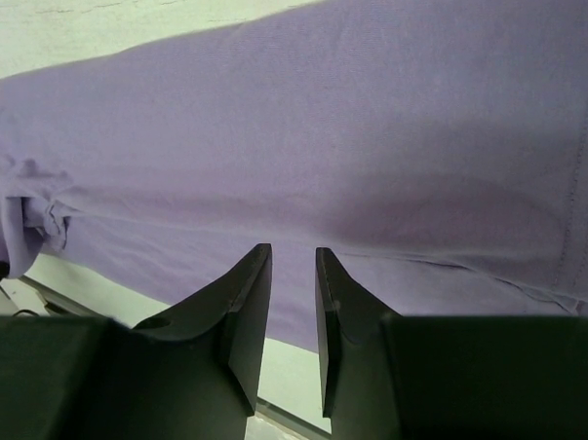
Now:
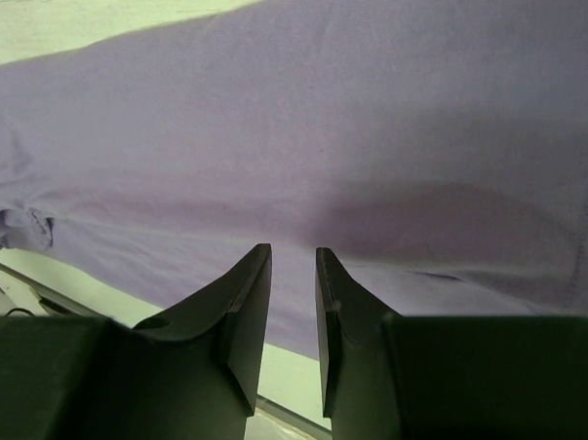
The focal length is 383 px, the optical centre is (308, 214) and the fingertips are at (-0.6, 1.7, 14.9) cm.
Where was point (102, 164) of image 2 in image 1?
[125, 162]
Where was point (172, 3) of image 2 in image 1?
[202, 13]
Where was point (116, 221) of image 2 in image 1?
[133, 215]
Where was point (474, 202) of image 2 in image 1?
[471, 192]
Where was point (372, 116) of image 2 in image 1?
[380, 113]
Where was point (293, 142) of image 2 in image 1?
[307, 139]
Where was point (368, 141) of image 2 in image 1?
[376, 137]
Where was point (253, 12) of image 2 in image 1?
[276, 20]
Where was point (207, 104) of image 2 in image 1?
[229, 104]
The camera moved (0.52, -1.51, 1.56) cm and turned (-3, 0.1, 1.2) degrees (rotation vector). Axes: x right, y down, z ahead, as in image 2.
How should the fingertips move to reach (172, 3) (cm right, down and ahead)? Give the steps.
Same point in image 1: (202, 13)
Lens distortion: small
Without the rotation = (202, 13) rotated by (3, -0.1, -1.2) degrees = (194, -11)
Parallax in x = 194 - 172 = 22 px
Pixels from centre = 194 - 308 = -114 px
Depth = (focal length · move right - pixels from centre · move ahead) / parallax = (383 · 0.52 - (-114) · 1.56) / 22 = (199.16 - (-177.84)) / 22 = 377 / 22 = 17.1 cm
Right of the camera ≈ -6.2 cm
Down from the camera ≈ -9.5 cm
Offset = (right, down, depth) - fingertips = (-6.2, -9.5, 17.1) - (-0.6, 1.7, 14.9) = (-5.6, -11.2, 2.2) cm
Between the fingers? no
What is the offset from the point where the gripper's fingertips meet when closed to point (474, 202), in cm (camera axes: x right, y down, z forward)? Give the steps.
Same point in image 1: (471, 192)
Lens distortion: small
Without the rotation = (471, 192) rotated by (3, -0.1, -1.2) degrees = (470, 168)
Parallax in y = 168 - 202 = -34 px
Pixels from centre = 168 - 214 = -46 px
Depth = (focal length · move down - pixels from centre · move ahead) / parallax = (383 · (-1.51) - (-46) · 1.56) / (-34) = (-578.33 - (-71.76)) / (-34) = -506.57 / (-34) = 14.9 cm
Right of the camera = (x - centre x) · depth / focal length = (474 - 308) · 14.9 / 383 = 6.5 cm
Down from the camera = (y - centre y) · depth / focal length = (202 - 214) · 14.9 / 383 = -0.5 cm
Offset = (right, down, depth) - fingertips = (6.5, -0.5, 14.9) - (-0.6, 1.7, 14.9) = (7.1, -2.2, 0.0) cm
Between the fingers? no
